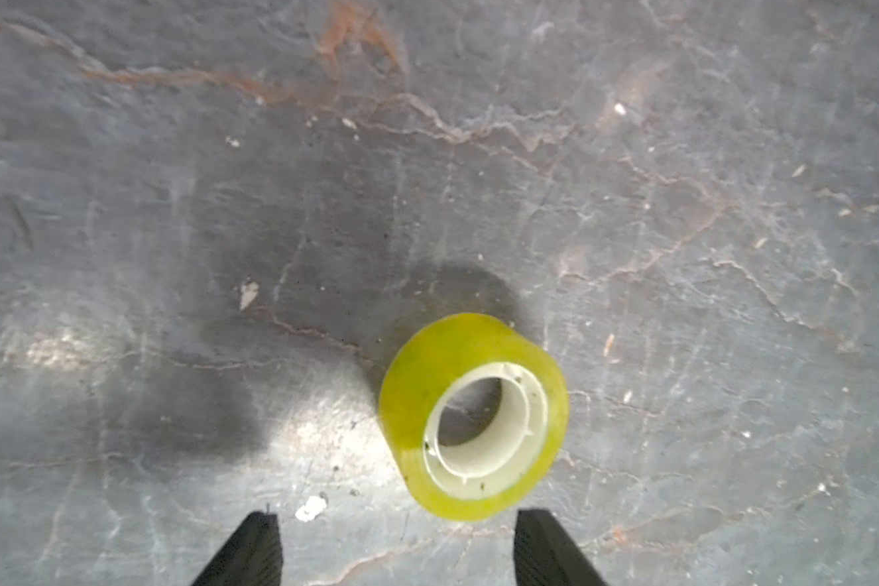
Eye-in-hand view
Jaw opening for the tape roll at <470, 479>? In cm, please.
Somewhere near 5.1 cm.

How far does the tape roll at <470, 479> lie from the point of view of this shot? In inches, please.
4.7 in from the camera.

